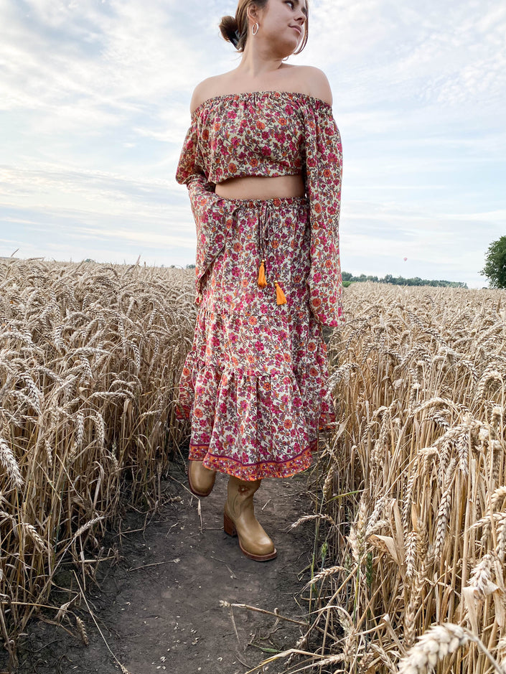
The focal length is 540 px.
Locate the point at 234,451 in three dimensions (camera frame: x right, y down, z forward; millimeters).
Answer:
(-79, 488, 2291)

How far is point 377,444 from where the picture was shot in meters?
1.78

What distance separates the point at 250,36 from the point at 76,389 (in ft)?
5.79

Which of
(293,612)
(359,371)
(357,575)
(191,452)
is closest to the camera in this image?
(357,575)

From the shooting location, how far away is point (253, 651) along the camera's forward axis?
1891 mm

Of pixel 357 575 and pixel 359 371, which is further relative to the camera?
pixel 359 371

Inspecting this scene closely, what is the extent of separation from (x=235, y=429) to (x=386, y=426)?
75 centimetres

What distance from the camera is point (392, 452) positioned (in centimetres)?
216

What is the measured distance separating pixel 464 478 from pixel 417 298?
4550mm

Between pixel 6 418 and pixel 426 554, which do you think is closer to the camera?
pixel 426 554

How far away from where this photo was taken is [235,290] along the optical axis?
2.36 meters

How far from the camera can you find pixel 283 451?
7.39 ft

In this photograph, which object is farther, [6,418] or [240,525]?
[240,525]

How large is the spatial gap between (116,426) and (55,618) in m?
1.11

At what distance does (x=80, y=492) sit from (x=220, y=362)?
32.5 inches

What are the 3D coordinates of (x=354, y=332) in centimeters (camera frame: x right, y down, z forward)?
(49, -2, 261)

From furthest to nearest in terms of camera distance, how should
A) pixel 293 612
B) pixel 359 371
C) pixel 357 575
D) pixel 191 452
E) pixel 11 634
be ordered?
pixel 359 371
pixel 191 452
pixel 293 612
pixel 11 634
pixel 357 575

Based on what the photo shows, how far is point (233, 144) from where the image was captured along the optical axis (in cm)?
233

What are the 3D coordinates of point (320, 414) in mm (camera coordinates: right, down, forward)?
(325, 373, 2597)

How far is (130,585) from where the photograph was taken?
2.26 m

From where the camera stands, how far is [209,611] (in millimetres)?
2121

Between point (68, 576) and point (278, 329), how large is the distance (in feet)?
4.36

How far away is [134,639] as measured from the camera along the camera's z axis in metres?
1.98
